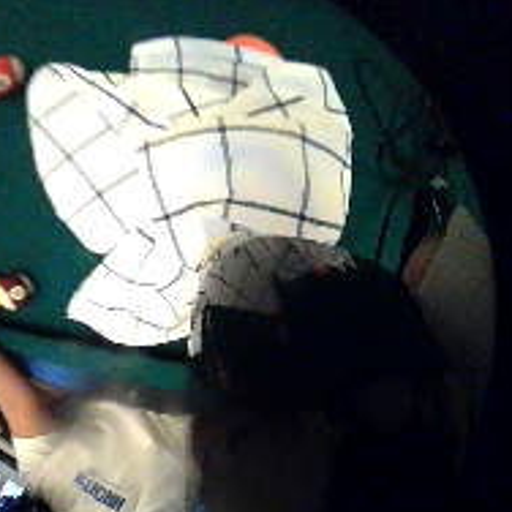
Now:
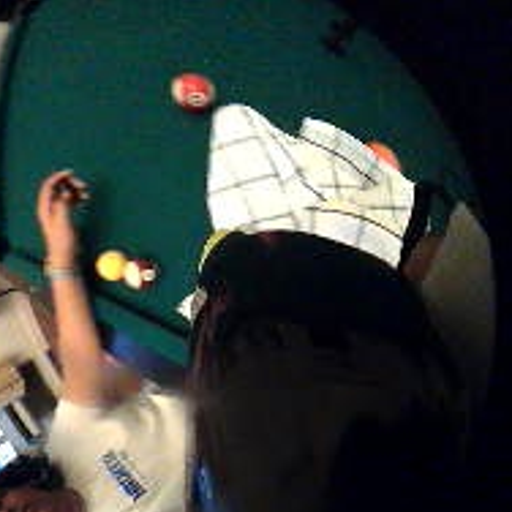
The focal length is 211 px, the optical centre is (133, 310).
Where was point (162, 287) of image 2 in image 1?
[40, 298]
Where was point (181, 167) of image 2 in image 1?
[12, 161]
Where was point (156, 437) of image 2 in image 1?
[117, 445]
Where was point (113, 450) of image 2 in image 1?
[81, 471]
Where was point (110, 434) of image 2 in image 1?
[72, 456]
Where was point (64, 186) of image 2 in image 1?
out of view
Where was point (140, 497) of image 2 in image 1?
[122, 506]
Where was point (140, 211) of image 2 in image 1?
out of view
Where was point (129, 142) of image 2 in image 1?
out of view
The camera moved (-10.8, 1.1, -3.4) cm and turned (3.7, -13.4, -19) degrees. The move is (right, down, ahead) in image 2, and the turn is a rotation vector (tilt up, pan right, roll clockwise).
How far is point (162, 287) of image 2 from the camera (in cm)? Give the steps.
Match in image 1: (40, 298)
Lens distortion: small
Corrected for the turn = (40, 298) rotated by (-3.7, 13.4, 19) degrees = (100, 292)
Shift in x = 100 - 162 = -62 px
Pixels from centre = 100 - 133 = -33 px
Depth = (focal length · move right - pixels from centre · move ahead) / shift = (211 · (-10.8) - (-33) · (-3.4)) / (-62) = (-2278.8 - 112.2) / (-62) = -2391 / (-62) = 38.6 cm
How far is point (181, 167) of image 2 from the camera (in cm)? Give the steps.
Match in image 1: (12, 161)
Lens distortion: too large to triangulate
Depth ≈ 28.4 cm
